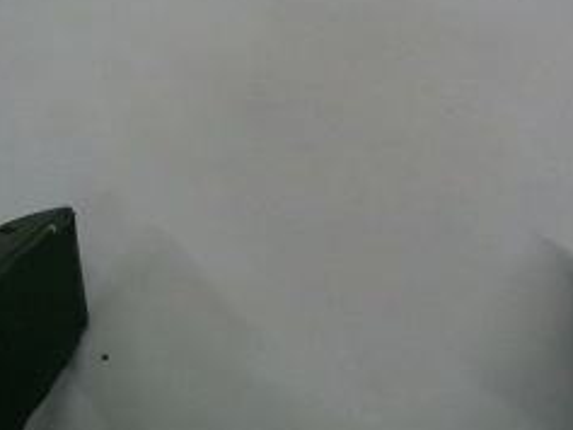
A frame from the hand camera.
Less than 53 millimetres between the lens and the spot at <470, 56>? Answer in JSON.
Answer:
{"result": false}
Could you estimate how far the spot at <201, 235> is from the camera (millimeters)? A rough figure will do. Answer in JSON.
Answer:
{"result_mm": 105}
How distant is the spot at <228, 172> from the spot at <412, 196> (millimeters)? A rough figure will do. Answer in JSON.
Answer:
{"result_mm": 38}
The spot at <228, 172> is how far from the camera (millimeters)? A rough figure will do. Answer in JSON.
Answer:
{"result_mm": 110}
Can you estimate how far the spot at <470, 56> is from the spot at <259, 105> (millimeters)? A rough figure will do. Answer in JSON.
Answer:
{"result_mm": 51}
Work out how far the spot at <259, 105> is from the camera's viewpoint. Report lengths in millimeters. A rough figure will do. Answer in JSON.
Answer:
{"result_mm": 116}
